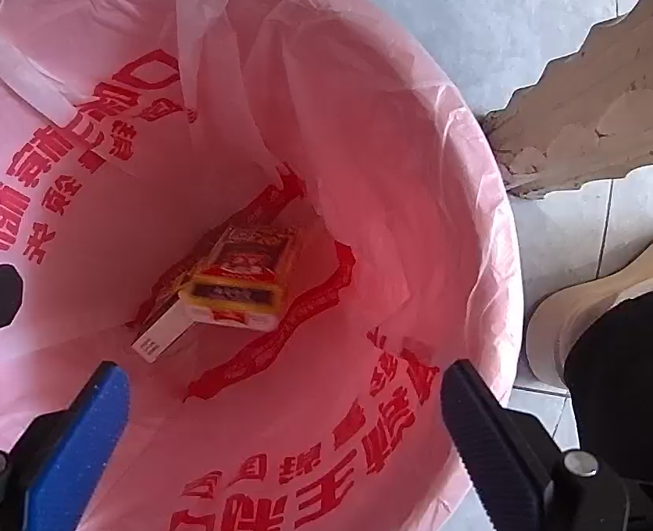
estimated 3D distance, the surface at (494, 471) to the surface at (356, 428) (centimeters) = 14
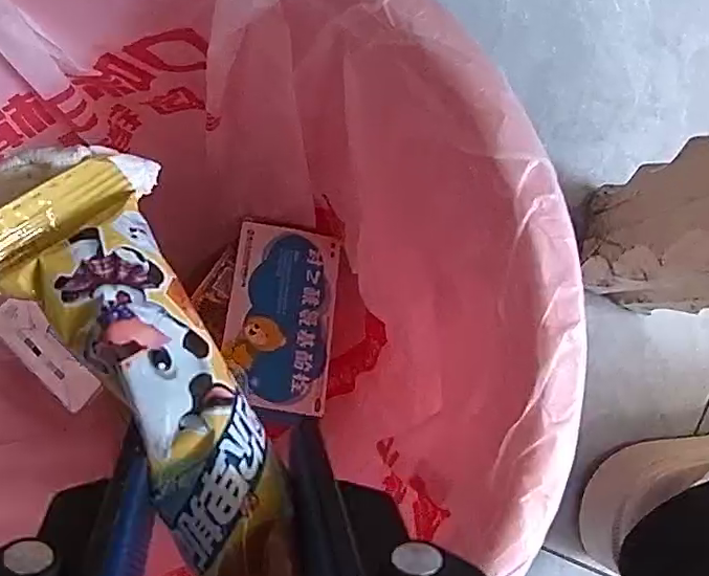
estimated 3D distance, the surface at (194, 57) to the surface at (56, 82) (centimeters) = 5
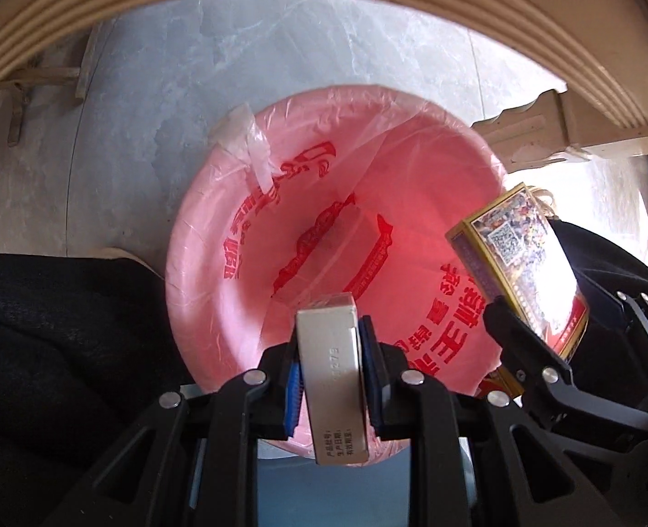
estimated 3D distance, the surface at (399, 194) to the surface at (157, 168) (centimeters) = 36
